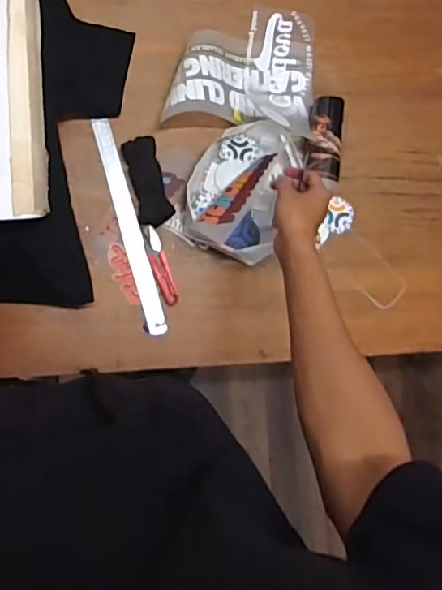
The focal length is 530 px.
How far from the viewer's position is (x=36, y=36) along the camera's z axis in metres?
0.581

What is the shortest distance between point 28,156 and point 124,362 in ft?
1.074

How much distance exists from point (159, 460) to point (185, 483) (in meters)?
0.036

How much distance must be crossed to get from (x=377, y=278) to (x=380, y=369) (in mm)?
975

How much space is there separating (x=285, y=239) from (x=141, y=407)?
250 mm

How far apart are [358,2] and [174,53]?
322 millimetres

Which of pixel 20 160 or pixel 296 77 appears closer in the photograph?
pixel 20 160

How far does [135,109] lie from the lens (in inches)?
30.33

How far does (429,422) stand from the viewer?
181.8 cm

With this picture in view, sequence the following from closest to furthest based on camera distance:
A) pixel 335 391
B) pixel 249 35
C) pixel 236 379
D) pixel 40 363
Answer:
pixel 335 391
pixel 40 363
pixel 249 35
pixel 236 379

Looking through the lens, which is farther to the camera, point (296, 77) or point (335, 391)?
point (296, 77)

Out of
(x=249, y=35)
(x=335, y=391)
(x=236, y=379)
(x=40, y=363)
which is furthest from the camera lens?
(x=236, y=379)

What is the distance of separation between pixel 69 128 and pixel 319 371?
0.486 m

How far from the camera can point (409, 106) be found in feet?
2.870

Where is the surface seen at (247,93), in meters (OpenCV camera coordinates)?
(0.039, -0.313, 0.801)

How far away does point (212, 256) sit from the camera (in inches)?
31.23

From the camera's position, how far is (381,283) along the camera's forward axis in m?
0.858

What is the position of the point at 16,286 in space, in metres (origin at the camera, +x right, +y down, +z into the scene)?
(-0.256, -0.012, 0.632)

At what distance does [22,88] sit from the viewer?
0.567 metres

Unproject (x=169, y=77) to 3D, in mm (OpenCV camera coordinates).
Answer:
(-80, -337, 779)

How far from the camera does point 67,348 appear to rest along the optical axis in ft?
2.451

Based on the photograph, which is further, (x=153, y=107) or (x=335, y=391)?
(x=153, y=107)

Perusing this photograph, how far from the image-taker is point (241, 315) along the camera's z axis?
2.655ft
